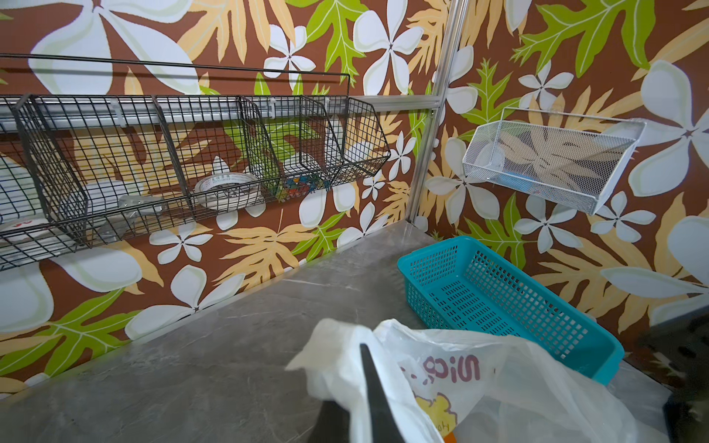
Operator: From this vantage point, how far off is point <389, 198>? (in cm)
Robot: 84.8
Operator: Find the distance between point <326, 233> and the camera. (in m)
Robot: 0.717
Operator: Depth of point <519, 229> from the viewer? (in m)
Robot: 0.682
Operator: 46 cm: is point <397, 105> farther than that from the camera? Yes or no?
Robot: yes
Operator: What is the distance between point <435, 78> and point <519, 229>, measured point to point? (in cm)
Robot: 47.1
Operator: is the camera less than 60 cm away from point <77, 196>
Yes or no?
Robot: yes
